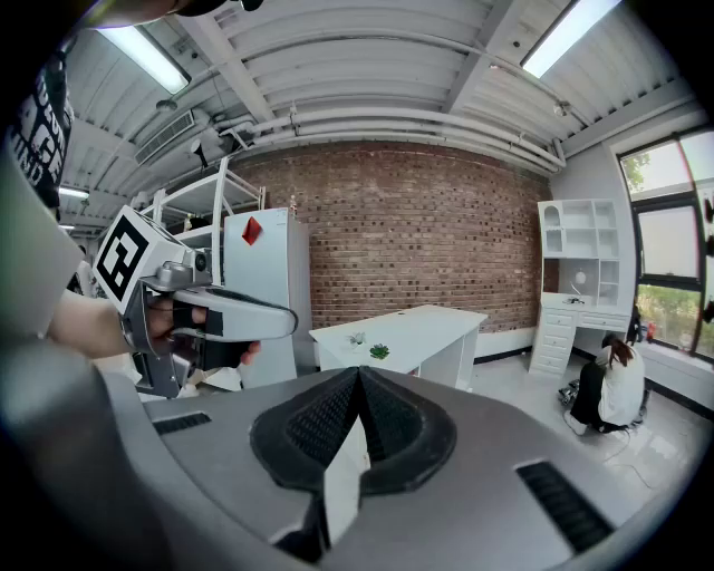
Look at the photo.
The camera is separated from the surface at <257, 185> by 1.6 metres.
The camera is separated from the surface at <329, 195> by 1.6 metres.
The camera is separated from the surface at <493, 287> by 1.6 metres.
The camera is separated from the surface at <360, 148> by 1.6 metres.
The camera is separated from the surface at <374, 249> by 1.6 metres.
